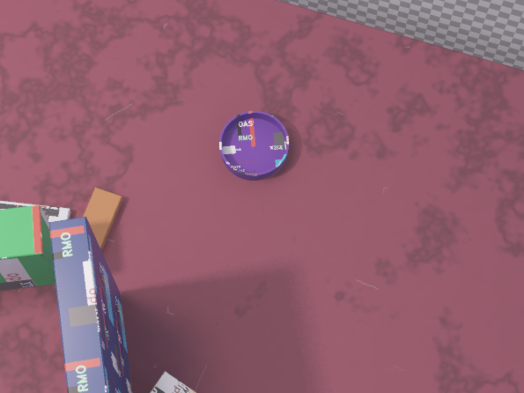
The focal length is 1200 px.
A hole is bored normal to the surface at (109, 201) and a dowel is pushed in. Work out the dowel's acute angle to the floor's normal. around 0°
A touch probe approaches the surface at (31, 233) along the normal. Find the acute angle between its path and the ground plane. around 90°
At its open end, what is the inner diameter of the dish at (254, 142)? around 5 cm
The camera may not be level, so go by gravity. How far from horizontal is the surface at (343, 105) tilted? around 0°
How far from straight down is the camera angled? around 20°
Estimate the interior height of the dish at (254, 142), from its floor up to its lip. around 1 cm
